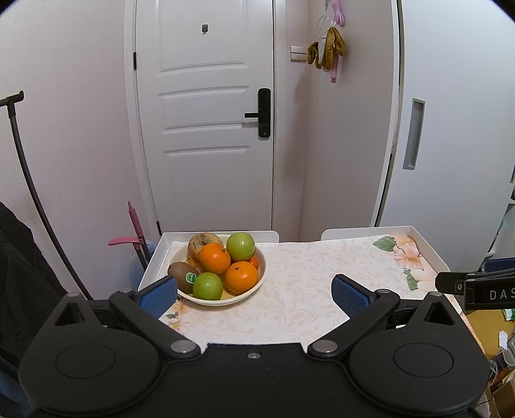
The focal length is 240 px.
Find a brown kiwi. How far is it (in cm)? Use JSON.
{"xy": [177, 269], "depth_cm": 40.4}
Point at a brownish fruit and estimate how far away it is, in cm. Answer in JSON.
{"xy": [193, 250], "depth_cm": 45.7}
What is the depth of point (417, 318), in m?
0.07
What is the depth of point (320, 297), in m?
0.43
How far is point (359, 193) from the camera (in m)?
0.72
